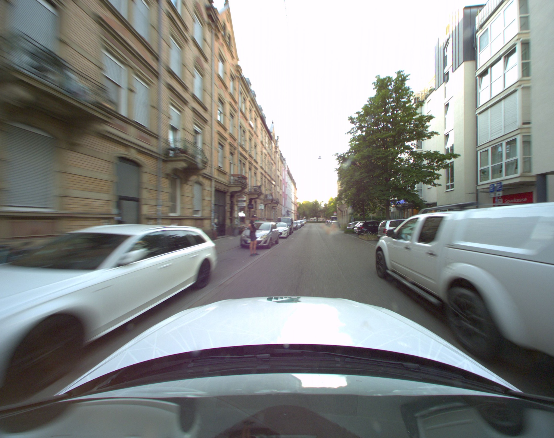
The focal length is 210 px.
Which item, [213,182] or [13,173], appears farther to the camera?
[213,182]

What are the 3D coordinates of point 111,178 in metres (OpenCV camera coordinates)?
(-6.03, -1.36, 7.38)

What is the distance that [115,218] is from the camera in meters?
7.45

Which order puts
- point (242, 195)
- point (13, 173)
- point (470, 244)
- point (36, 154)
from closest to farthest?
point (470, 244)
point (13, 173)
point (36, 154)
point (242, 195)

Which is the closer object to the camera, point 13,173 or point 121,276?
point 121,276

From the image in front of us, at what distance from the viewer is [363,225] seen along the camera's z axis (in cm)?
1920

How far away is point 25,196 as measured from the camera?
17.4ft

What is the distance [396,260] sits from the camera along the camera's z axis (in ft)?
15.4

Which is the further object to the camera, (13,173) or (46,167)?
(46,167)

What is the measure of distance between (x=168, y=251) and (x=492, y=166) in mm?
19635

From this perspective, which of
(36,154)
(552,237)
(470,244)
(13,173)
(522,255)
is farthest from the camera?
(36,154)

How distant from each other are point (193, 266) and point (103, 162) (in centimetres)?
585

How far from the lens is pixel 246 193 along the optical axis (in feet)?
74.3

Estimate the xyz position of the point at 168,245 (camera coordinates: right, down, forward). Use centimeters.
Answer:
(-198, 48, 364)

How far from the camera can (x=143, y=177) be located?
8.85 metres

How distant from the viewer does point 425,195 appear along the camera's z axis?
930 inches

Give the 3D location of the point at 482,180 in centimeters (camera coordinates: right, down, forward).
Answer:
(1531, -281, 1578)

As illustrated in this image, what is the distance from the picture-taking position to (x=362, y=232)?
62.6ft

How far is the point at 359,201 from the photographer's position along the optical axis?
1015 inches

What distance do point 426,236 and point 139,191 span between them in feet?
33.5

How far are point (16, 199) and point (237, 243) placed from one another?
30.3 feet

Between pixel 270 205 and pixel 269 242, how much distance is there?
956 inches

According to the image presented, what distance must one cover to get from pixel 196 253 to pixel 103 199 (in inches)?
204
